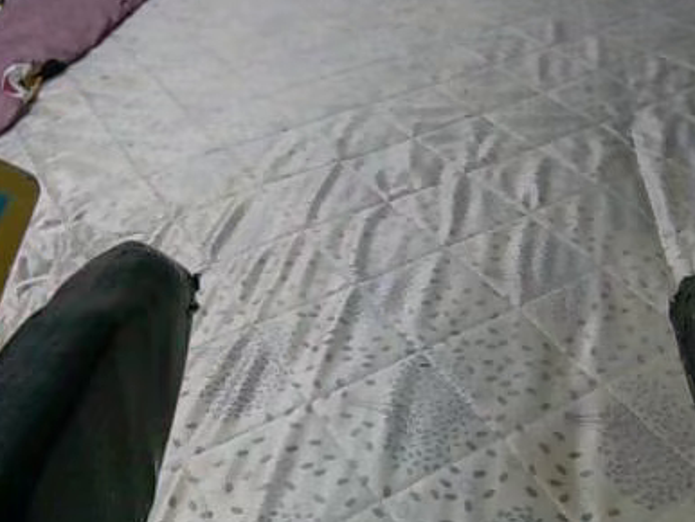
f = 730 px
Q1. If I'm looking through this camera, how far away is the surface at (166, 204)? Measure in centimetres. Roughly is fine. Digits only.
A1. 78

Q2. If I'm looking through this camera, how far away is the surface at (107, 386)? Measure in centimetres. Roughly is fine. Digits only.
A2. 7

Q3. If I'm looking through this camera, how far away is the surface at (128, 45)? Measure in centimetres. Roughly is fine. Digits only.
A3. 110

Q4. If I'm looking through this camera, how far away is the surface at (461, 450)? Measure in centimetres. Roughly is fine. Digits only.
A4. 51

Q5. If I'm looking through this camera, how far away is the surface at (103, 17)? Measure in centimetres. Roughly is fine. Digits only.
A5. 116

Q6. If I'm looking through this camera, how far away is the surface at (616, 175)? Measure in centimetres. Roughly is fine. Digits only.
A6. 74

